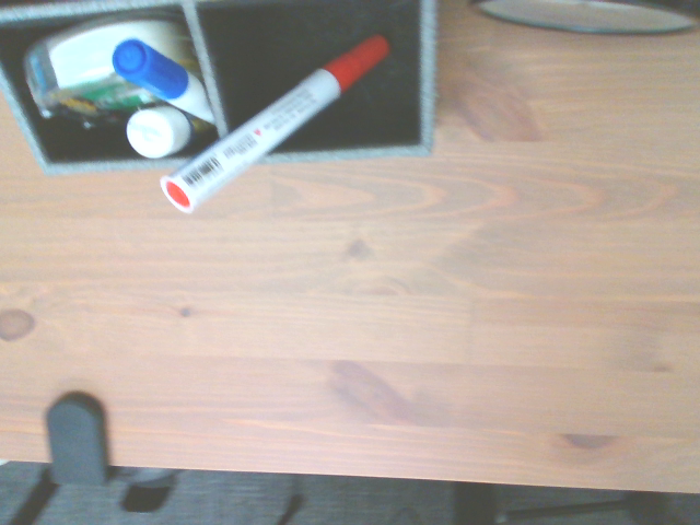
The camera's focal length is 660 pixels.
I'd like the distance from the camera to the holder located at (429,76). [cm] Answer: The depth is 27.9 cm.
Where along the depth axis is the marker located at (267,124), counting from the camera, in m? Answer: 0.252 m.
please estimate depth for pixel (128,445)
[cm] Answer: Close to 45.1 cm.
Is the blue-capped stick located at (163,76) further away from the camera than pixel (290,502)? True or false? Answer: false
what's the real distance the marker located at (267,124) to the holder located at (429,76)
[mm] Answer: It's about 74 mm.
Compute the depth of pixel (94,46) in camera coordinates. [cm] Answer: It's 26.1 cm away.
